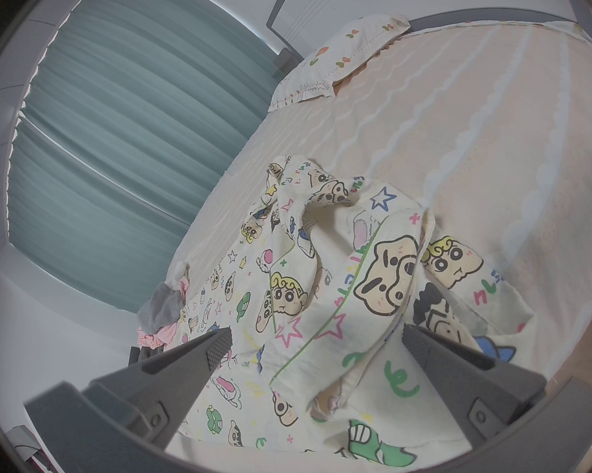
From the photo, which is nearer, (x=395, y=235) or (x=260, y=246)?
(x=395, y=235)

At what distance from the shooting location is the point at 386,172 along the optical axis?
0.168 meters

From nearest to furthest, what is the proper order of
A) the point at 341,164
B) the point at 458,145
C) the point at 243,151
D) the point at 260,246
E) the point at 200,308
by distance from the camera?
1. the point at 458,145
2. the point at 341,164
3. the point at 260,246
4. the point at 200,308
5. the point at 243,151

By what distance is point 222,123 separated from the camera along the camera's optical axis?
1284mm

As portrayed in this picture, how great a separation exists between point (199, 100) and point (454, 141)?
166.4 cm

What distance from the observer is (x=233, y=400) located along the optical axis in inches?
6.57

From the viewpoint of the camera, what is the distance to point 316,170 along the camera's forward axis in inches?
9.70

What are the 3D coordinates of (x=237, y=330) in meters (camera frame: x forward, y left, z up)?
(0.236, 0.085, -0.132)

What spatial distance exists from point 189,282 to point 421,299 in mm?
694

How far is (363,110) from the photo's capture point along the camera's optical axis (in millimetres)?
253

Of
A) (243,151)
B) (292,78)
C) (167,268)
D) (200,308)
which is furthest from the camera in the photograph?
(167,268)

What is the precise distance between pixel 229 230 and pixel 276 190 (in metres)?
0.219

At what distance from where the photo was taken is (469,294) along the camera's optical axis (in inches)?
3.00

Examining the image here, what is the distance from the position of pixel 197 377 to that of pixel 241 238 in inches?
11.29

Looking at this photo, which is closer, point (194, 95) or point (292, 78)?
point (292, 78)

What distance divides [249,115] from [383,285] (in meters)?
1.652

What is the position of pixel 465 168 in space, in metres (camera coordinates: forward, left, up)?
(0.107, -0.136, 0.056)

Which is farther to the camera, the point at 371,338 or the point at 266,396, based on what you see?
the point at 266,396

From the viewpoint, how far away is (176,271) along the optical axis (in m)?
0.675

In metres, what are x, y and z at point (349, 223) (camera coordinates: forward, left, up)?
(0.174, -0.052, 0.012)

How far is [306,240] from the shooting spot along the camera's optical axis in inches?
6.78

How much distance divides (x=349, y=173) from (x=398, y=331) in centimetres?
18.2

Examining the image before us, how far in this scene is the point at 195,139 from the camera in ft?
4.198
